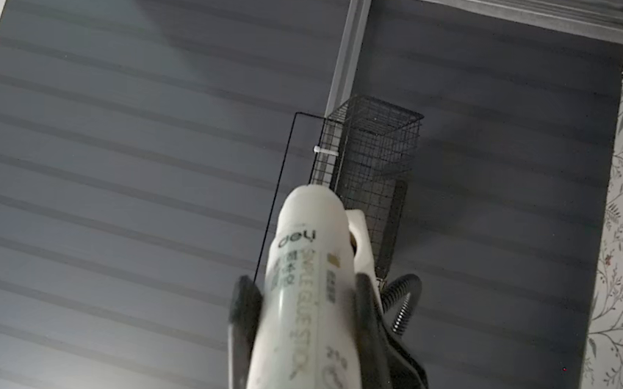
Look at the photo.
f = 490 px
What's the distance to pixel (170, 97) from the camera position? 75.3 centimetres
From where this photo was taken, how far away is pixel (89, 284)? 72.8 centimetres
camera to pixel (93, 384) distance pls 71.4 centimetres
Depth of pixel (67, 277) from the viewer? 73.0 centimetres
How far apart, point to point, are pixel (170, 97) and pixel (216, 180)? 14.3 centimetres
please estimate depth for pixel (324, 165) 71.5 centimetres
